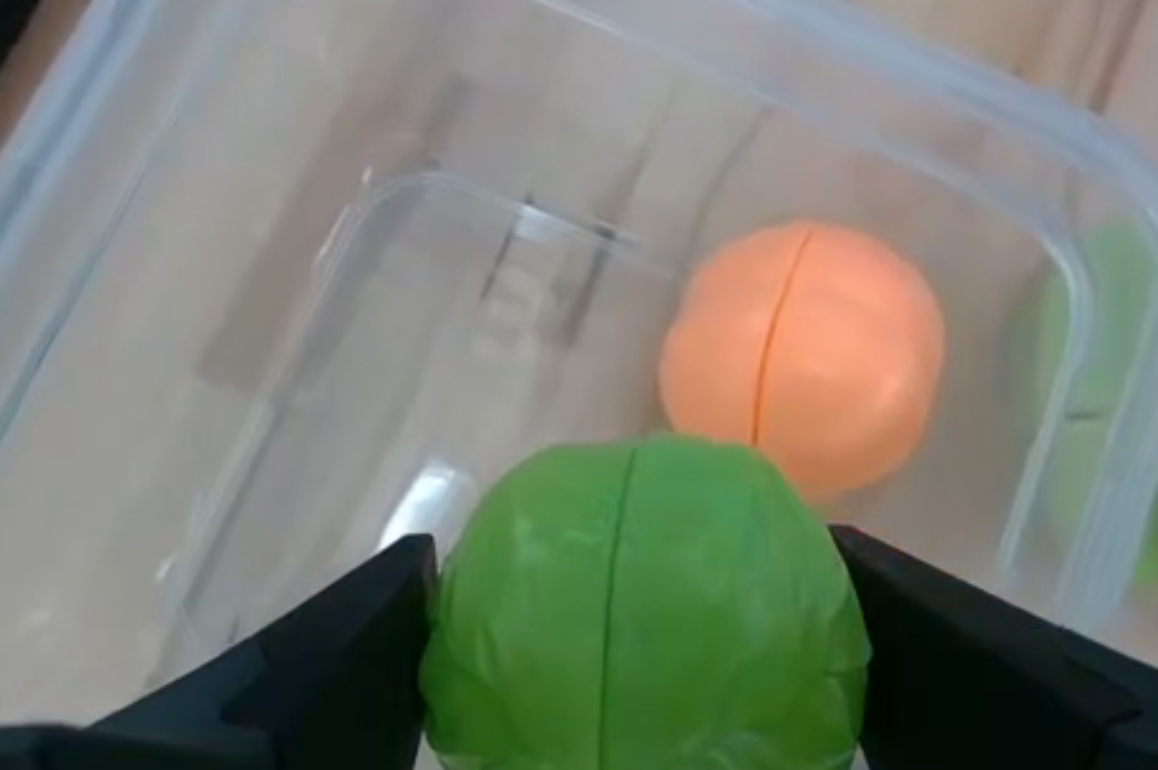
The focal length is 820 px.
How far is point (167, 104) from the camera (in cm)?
18.8
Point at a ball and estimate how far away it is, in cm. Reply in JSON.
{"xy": [489, 645], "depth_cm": 7.9}
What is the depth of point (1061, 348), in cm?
18.6
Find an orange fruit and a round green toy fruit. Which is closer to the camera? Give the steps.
Orange fruit: at (801, 356), depth ≈ 13.3 cm
Round green toy fruit: at (643, 645), depth ≈ 7.5 cm
Comparison: 7.5 < 13.3
Answer: round green toy fruit
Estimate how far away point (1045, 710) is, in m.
0.061
